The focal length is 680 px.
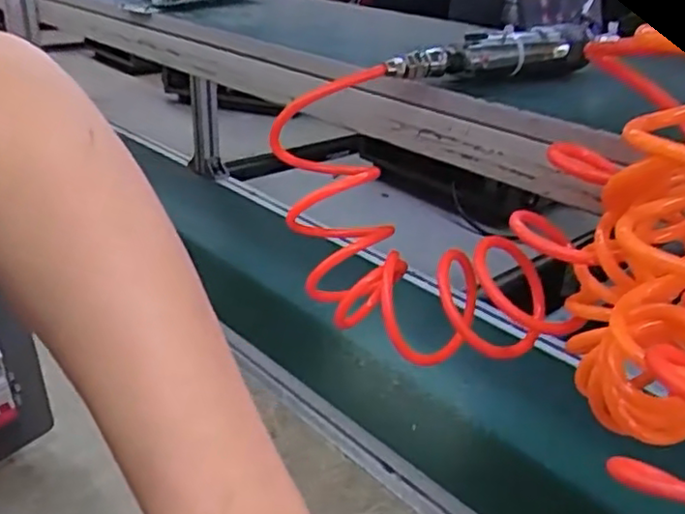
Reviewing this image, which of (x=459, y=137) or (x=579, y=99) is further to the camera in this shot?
(x=579, y=99)

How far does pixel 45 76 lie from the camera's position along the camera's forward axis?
0.256m

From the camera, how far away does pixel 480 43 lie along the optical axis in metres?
0.553

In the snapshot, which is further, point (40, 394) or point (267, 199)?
point (267, 199)

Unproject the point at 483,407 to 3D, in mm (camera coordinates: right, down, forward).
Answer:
(175, 187, 844)

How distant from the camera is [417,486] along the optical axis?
707mm

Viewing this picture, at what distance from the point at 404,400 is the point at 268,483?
59.7 centimetres

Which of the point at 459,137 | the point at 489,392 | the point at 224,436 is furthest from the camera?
the point at 489,392

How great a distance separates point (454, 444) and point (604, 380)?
403 millimetres

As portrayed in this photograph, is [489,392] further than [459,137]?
Yes

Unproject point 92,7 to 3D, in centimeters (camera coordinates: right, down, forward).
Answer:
(-35.0, -35.0, 95.0)

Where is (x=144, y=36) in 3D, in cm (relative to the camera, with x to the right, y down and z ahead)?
(-25.4, -28.4, 87.1)

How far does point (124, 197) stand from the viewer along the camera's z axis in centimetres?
24.9

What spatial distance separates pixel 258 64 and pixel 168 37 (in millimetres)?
168

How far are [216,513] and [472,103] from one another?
40.8 cm

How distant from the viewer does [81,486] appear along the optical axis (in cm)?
68.7

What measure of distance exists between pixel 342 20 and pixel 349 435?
1.826ft

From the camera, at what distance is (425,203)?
1.423m

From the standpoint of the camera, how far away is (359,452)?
74.7cm

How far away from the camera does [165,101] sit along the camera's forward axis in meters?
1.949

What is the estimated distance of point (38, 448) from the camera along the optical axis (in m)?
0.733

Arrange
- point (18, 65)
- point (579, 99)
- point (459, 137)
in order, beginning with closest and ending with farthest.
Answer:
point (18, 65) → point (459, 137) → point (579, 99)

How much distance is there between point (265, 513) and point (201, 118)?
1.257m
